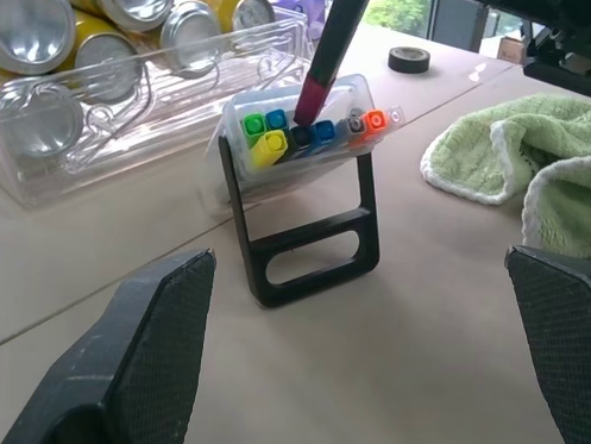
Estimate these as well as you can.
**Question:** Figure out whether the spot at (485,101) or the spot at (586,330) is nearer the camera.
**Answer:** the spot at (586,330)

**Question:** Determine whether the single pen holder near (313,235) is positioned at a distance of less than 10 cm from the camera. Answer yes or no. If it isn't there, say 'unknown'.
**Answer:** no

